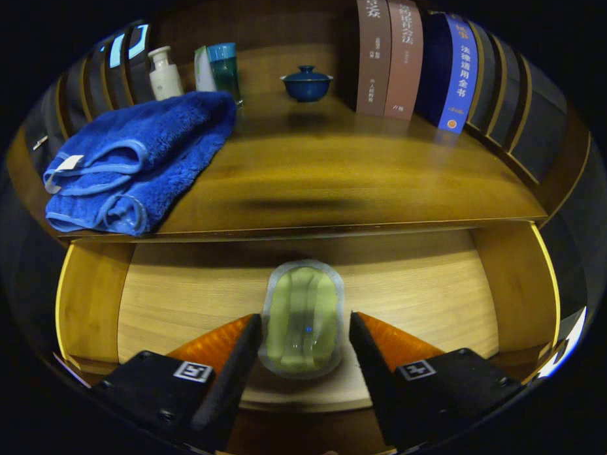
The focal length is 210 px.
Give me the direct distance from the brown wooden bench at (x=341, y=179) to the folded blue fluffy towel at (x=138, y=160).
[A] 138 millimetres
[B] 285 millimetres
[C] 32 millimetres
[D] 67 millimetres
A
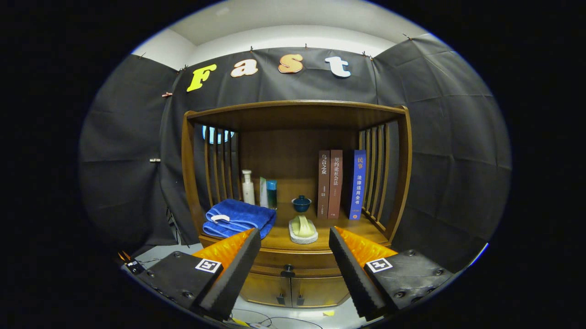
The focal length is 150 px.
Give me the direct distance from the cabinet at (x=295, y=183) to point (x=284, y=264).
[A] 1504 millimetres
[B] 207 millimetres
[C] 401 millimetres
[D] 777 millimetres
C
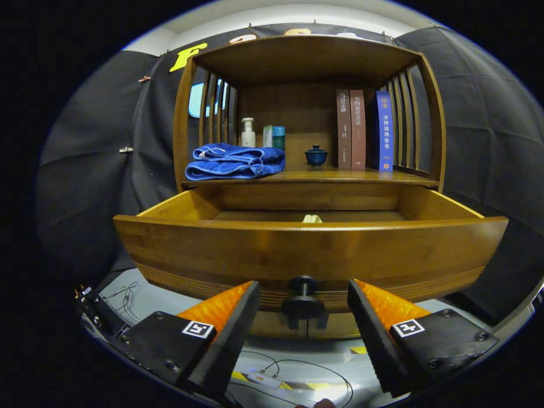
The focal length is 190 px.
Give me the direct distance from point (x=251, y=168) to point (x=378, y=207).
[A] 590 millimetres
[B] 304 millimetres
B
